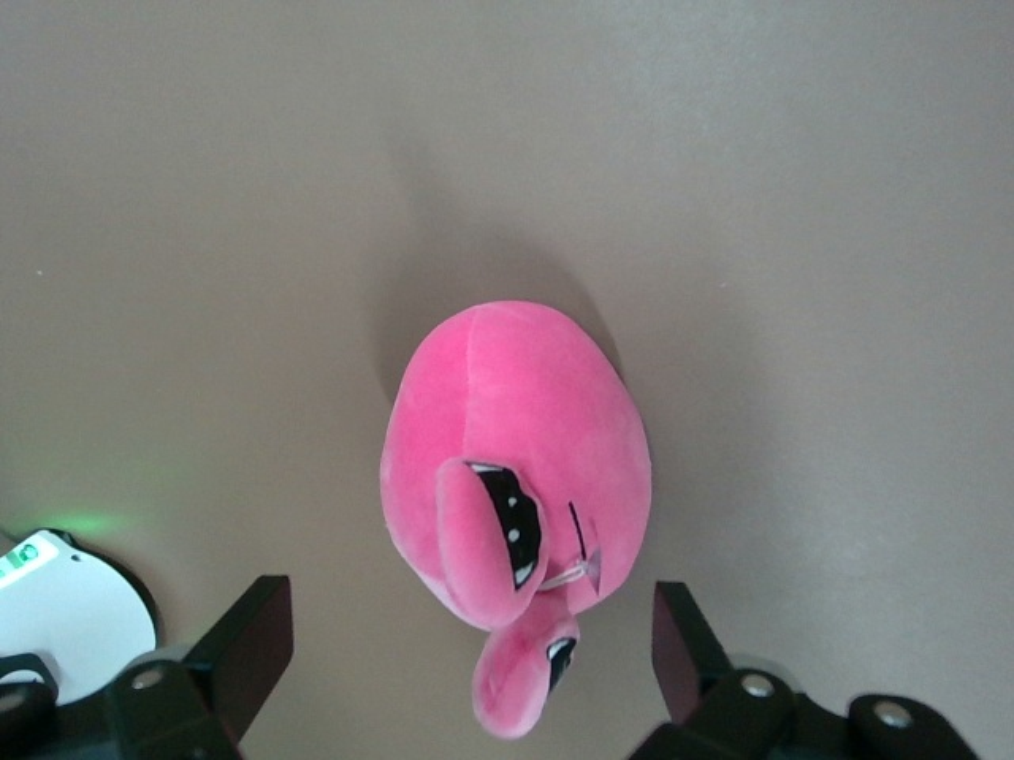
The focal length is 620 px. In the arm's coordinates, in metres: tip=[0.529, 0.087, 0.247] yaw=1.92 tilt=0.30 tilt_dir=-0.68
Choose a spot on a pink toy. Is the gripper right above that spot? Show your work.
Pink toy: pixel (515, 467)
Where the gripper would land: (554, 468)
Error right in the image ≈ -0.014 m
Error up in the image ≈ 0.002 m
Image right, in the arm's axes = (cos(yaw), sin(yaw)) = (cos(1.92), sin(1.92)) = (-0.342, 0.940)
Image up, in the arm's axes = (-sin(yaw), cos(yaw)) = (-0.940, -0.342)
Move = error right × image right + error up × image up = -0.014 × (-0.342, 0.940) + 0.002 × (-0.940, -0.342) = (0.003, -0.014) m
Goal = tip + move = (0.529, 0.087) + (0.003, -0.014) = (0.532, 0.073) m
Length of the move = √(0.003² + (-0.014)²) = 0.014 m
Lined up (within 0.02 m)? 0.014 < 0.02, so yes
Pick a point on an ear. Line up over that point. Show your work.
Ear: pixel (526, 656)
Where the gripper would land: (554, 468)
Error right in the image ≈ -0.002 m
Error up in the image ≈ -0.065 m
Image right, in the arm's axes = (cos(yaw), sin(yaw)) = (cos(1.92), sin(1.92)) = (-0.342, 0.940)
Image up, in the arm's axes = (-sin(yaw), cos(yaw)) = (-0.940, -0.342)
Move = error right × image right + error up × image up = -0.002 × (-0.342, 0.940) + (-0.065) × (-0.940, -0.342) = (0.062, 0.020) m
Goal = tip + move = (0.529, 0.087) + (0.062, 0.020) = (0.591, 0.107) m
Length of the move = √(0.062² + 0.020²) = 0.065 m
Lined up already (within 0.02 m)? 0.065 ≥ 0.02, so no
